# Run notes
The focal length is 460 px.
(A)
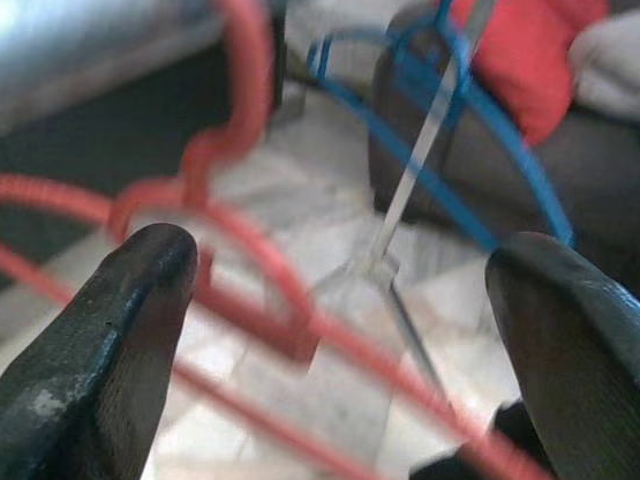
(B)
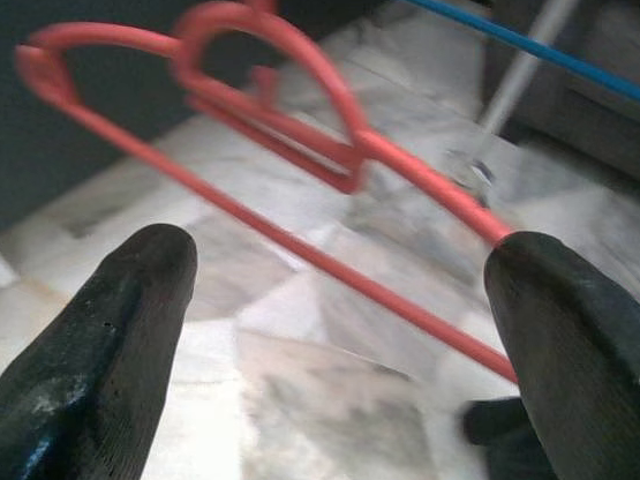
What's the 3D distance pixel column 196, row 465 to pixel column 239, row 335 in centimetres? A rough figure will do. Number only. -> 23
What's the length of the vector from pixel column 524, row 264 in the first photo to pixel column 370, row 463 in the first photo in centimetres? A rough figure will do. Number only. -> 82
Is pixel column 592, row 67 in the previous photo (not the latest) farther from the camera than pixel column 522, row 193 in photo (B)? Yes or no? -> no
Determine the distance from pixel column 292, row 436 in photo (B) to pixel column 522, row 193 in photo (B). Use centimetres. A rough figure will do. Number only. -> 75
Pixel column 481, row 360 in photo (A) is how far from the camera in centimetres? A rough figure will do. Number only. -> 99
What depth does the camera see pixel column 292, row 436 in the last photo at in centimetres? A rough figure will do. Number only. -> 76
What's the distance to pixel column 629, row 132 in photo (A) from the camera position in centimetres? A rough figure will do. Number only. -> 92
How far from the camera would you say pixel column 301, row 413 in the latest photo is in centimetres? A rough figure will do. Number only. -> 79
